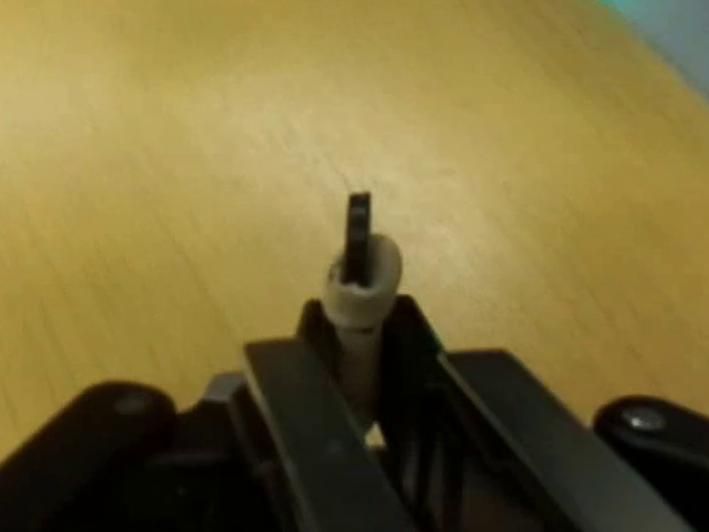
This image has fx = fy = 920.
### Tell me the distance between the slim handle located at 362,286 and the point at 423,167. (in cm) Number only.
20.4

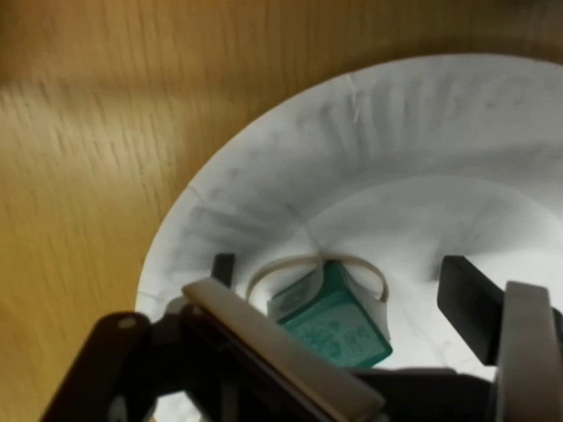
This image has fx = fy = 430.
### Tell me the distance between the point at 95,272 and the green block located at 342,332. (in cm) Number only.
10.0

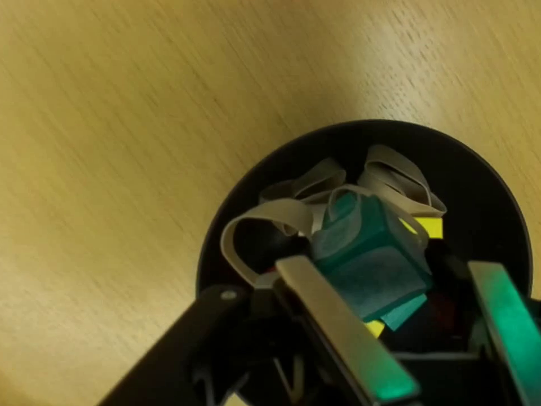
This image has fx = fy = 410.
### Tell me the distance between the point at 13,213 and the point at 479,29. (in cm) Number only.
31.4

